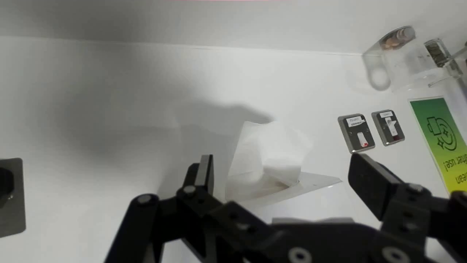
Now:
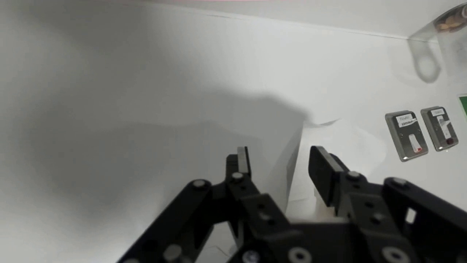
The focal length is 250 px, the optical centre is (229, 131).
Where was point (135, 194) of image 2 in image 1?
[143, 172]
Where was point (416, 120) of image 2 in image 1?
[364, 121]
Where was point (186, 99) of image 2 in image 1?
[177, 108]
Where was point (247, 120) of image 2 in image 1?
[222, 122]
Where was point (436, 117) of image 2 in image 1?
[384, 118]
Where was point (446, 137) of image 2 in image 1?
[392, 134]
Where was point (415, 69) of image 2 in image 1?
[368, 79]
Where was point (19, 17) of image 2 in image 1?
[67, 58]
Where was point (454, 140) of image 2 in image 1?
[400, 137]
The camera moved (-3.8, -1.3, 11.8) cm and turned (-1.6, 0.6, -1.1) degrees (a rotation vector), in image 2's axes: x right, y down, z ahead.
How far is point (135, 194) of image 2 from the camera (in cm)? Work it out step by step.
Match in image 1: (143, 172)
Lens distortion: small
With the camera's turn undone = (143, 172) rotated by (1.6, -0.6, 1.1) degrees = (140, 163)
Shift in y = 163 − 194 = -31 px
Pixels from centre = 163 − 131 = 32 px
Depth = (focal length × move down − pixels from centre × move ahead) ÷ shift = (250 × (-1.3) − 32 × 11.8) ÷ (-31) = (-325 − 377.6) ÷ (-31) = -702.6 ÷ (-31) = 22.7 cm
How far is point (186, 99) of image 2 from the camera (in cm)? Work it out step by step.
Match in image 1: (177, 108)
Lens distortion: small
With the camera's turn undone = (177, 108) rotated by (1.6, -0.6, 1.1) degrees = (175, 100)
Shift in x = 175 − 186 = -11 px
Pixels from centre = 175 − 229 = -54 px
Depth = (focal length × move right − pixels from centre × move ahead) ÷ shift = (250 × (-3.8) − (-54) × 11.8) ÷ (-11) = (-950 − (-637.2)) ÷ (-11) = -312.8 ÷ (-11) = 28.4 cm
